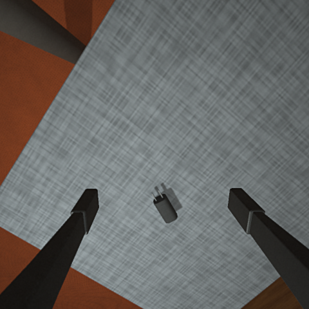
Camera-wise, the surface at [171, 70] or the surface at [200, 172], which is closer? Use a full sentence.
Comparing how far the surface at [171, 70] and the surface at [200, 172] are from the camera, the nearer is the surface at [171, 70].
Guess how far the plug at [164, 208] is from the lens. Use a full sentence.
In this image, the depth of the plug at [164, 208] is roughly 33.8 centimeters.
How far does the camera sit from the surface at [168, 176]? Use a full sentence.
From the lens, the surface at [168, 176] is about 34.8 centimeters away.
